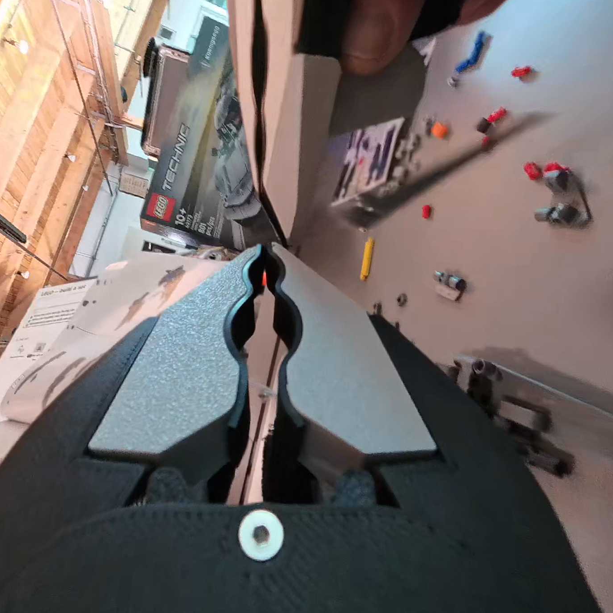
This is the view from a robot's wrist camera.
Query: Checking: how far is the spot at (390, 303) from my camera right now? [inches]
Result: 12 in
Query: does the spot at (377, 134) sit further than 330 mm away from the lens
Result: yes
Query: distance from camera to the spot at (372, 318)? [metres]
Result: 0.10 m
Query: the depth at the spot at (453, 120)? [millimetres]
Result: 299 mm
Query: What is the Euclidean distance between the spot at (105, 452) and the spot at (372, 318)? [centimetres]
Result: 7 cm
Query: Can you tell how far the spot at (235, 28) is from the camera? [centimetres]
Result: 14 cm
